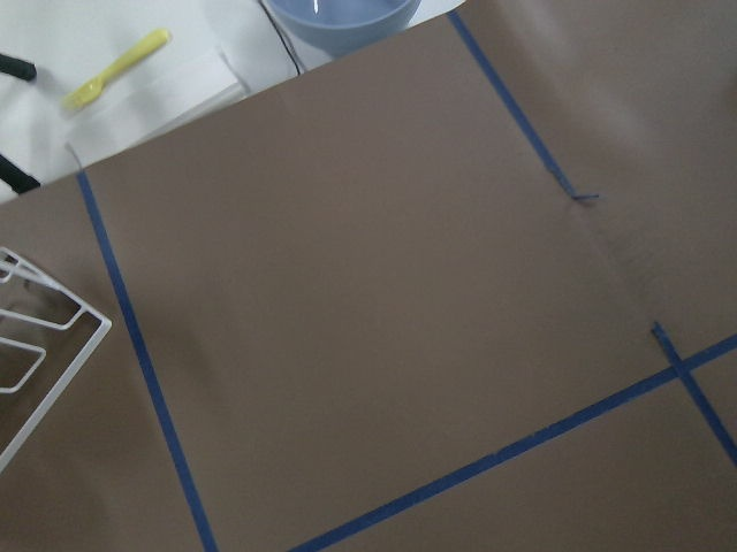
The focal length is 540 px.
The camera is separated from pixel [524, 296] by 45.3 cm.
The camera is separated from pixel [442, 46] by 52.4 cm.
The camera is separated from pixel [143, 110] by 63.0 cm.
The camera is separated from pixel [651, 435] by 41.8 cm.
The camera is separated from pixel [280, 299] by 46.6 cm.
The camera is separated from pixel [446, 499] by 41.5 cm.
